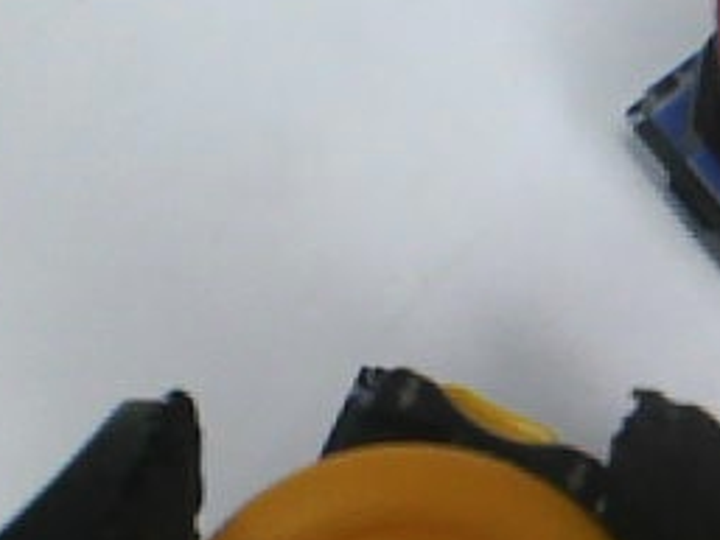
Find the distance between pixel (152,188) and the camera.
around 20.6 cm
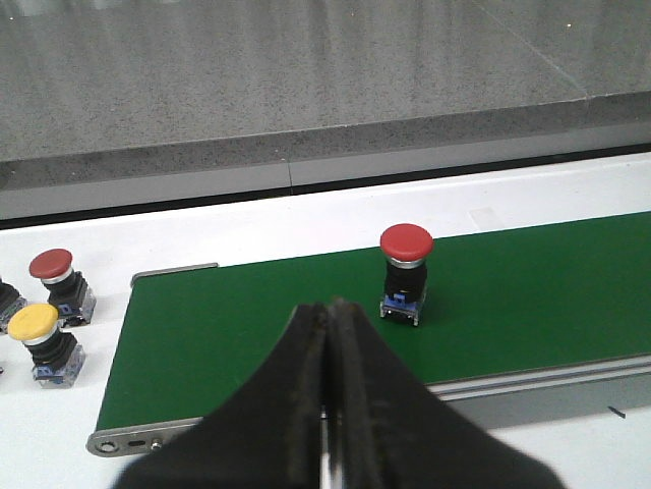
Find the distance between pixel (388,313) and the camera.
around 39.2 cm
